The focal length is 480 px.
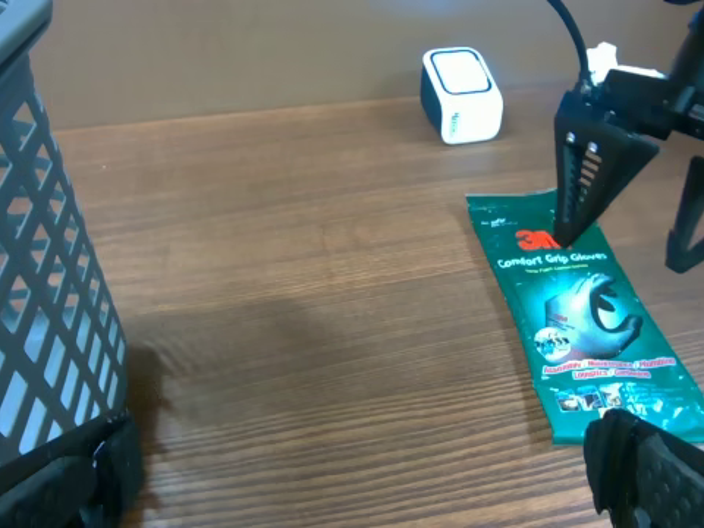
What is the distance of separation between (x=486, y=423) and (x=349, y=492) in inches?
4.63

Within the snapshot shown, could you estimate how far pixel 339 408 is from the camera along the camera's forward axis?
1.238ft

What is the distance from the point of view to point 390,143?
0.66m

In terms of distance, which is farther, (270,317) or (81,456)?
(270,317)

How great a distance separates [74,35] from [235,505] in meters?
0.60

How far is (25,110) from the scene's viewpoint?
27.9 centimetres

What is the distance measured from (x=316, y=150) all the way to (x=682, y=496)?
611 mm

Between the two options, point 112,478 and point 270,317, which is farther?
point 270,317

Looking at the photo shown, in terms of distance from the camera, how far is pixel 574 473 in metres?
0.34

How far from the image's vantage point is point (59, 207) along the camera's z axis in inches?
11.44

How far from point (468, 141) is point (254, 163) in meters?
0.29

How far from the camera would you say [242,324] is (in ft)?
1.44

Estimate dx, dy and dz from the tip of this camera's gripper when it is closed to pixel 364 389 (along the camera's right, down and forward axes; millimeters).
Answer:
(7, 69, 295)

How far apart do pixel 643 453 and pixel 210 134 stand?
678mm

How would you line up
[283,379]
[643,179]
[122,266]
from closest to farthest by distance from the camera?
[283,379] → [122,266] → [643,179]

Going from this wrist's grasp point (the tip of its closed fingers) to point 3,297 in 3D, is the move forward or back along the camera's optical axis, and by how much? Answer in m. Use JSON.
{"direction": "forward", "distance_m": 0.111}

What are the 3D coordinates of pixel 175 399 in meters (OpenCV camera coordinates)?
(-0.141, 0.109, 0.385)

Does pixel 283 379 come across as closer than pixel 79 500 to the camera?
No

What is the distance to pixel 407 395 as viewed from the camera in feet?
1.26

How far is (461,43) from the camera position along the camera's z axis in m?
0.72

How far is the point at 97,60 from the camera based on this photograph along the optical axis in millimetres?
639

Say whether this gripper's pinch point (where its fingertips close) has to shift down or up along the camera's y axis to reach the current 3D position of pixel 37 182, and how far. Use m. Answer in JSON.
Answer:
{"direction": "up", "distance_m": 0.076}

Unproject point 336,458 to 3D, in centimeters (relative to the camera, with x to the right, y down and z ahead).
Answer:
(-1.1, 14.3, 35.0)

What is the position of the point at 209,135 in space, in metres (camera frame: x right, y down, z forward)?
(-0.198, -0.179, 0.670)

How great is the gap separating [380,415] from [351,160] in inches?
14.13

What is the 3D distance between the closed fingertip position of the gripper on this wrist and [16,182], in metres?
0.22

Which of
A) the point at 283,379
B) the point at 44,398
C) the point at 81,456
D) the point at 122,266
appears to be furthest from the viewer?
the point at 122,266
